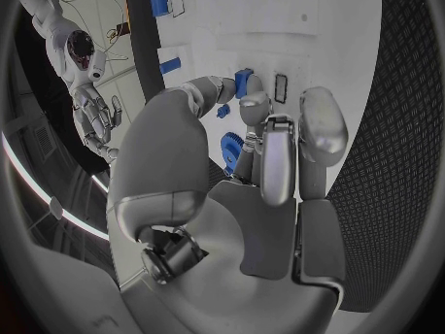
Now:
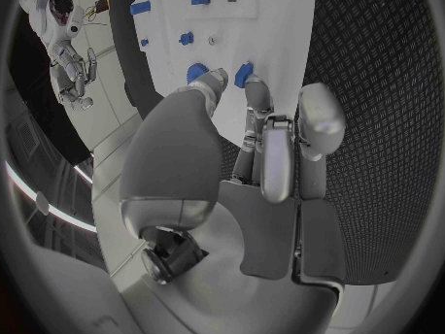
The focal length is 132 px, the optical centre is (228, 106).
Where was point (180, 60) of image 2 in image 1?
[213, 123]
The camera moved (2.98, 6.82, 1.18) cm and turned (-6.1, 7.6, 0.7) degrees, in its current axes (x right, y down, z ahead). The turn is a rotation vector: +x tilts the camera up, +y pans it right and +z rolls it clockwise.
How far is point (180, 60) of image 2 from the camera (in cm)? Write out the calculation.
Match in image 1: (213, 123)
Lens distortion: too large to triangulate
Depth ≈ 22.9 cm
